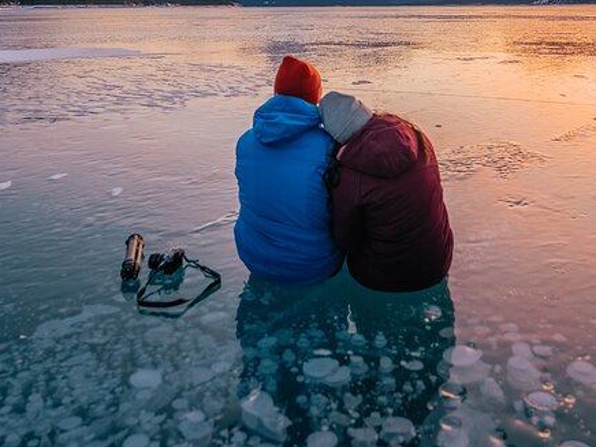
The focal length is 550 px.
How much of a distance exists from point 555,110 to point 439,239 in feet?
32.2

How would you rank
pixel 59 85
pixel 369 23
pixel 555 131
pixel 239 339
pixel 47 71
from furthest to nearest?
1. pixel 369 23
2. pixel 47 71
3. pixel 59 85
4. pixel 555 131
5. pixel 239 339

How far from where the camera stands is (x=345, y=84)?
685 inches

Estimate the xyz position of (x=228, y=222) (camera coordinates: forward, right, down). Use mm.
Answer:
(6813, -846, -14)

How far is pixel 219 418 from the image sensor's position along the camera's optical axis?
348 cm

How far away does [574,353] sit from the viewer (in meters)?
3.93

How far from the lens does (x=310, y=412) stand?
3.51 metres

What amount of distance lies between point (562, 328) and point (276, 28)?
61.0 meters

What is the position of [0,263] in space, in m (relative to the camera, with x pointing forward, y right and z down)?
(5.78, -3.04, 0.41)

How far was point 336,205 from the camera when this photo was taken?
4.38 metres

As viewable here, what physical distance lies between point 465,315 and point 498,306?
13.5 inches

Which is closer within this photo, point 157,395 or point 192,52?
point 157,395

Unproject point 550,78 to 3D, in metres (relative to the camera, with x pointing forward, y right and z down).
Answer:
(17.73, 8.34, -4.79)

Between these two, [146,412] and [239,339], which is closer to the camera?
[146,412]

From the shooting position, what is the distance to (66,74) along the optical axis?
20943 mm

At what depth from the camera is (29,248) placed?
20.1 ft

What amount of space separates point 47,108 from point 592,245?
1312cm

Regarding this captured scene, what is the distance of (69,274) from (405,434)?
3797mm

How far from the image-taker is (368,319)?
14.9ft

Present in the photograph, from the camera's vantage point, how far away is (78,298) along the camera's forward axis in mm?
5069

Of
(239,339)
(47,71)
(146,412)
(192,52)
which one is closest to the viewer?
(146,412)

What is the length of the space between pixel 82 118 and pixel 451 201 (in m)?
9.42

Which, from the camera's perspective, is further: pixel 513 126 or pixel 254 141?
pixel 513 126
